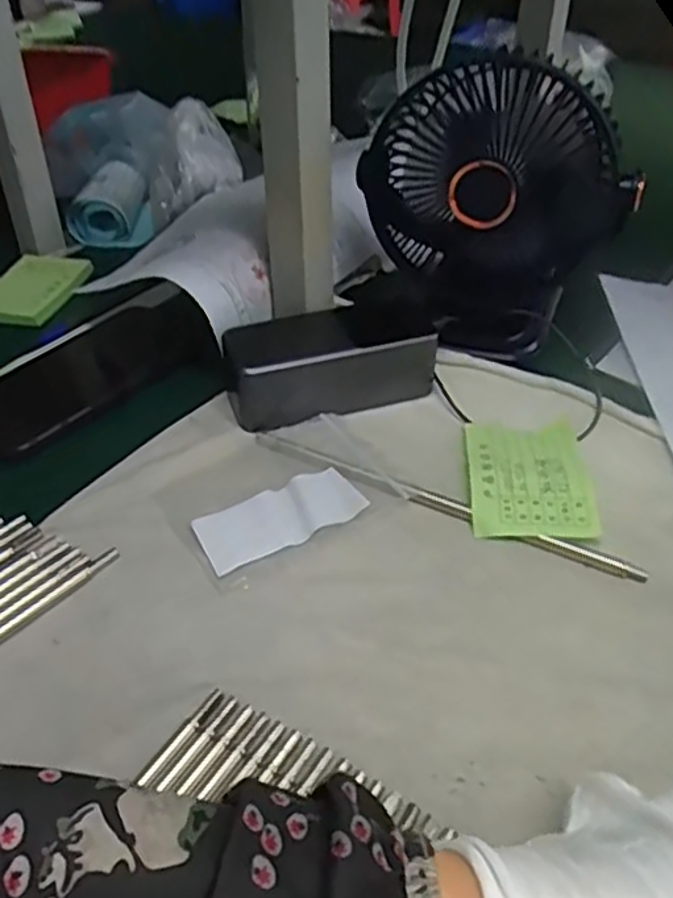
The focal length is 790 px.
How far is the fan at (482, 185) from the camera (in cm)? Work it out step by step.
Opposite edges: (608, 108), (439, 342)
Real span ≈ 18.1 cm
Span in the image = sqrt((608 - 439)^2 + (342 - 108)^2) = 289 px
Depth = focal length * real span / span in the image = 790 * 18.1 / 289 = 49.5 cm
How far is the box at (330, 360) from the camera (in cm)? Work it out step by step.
Opposite edges: (228, 383), (437, 340)
Real span ≈ 13.8 cm
Span in the image = sqrt((437 - 228)^2 + (383 - 340)^2) = 213 px
Depth = focal length * real span / span in the image = 790 * 13.8 / 213 = 51.2 cm
